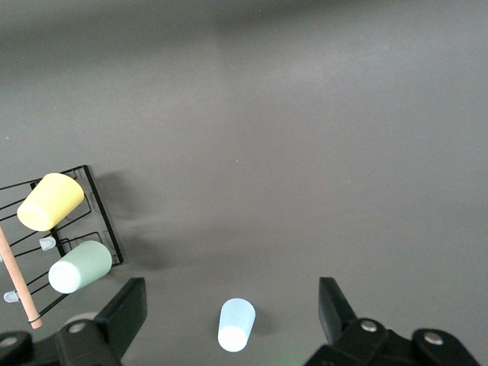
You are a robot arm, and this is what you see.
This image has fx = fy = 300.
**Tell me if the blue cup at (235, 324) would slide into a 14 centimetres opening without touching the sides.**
Yes

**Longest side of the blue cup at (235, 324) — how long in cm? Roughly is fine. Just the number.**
10

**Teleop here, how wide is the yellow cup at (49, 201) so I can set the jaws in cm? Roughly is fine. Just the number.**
7

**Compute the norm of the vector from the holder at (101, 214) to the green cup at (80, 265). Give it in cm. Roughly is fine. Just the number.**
15

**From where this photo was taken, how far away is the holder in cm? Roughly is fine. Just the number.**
63

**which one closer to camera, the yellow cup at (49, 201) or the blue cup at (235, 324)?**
yellow cup

